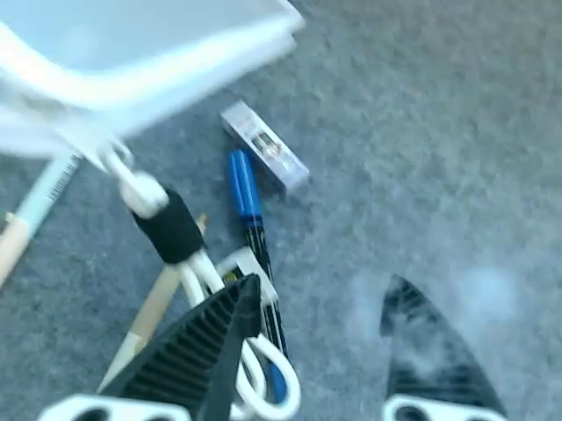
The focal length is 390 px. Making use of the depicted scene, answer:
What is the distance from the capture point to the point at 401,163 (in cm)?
23.2

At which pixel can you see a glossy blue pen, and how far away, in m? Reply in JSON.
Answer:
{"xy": [243, 188], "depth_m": 0.212}

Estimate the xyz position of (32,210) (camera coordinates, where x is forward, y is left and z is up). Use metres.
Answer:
(0.209, 0.137, 0.000)

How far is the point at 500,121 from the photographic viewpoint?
0.246 m

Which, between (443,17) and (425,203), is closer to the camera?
(425,203)

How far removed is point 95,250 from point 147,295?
37 mm

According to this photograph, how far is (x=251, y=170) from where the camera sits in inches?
8.73

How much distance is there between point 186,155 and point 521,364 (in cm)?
20.9

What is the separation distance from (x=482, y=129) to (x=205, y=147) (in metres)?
0.167

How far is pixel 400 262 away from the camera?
0.213m

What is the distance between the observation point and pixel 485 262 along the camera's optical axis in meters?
0.215

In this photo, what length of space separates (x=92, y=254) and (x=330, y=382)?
0.138m

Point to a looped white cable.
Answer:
(174,231)

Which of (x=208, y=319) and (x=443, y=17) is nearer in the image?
(x=208, y=319)

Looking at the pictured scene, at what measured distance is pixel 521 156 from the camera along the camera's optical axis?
0.780 ft

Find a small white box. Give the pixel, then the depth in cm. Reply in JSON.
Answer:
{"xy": [262, 145], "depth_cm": 21.7}

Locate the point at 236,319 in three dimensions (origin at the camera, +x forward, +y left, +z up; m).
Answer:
(0.111, 0.015, -0.030)

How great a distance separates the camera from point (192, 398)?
8.1 cm

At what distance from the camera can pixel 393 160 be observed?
9.16 inches
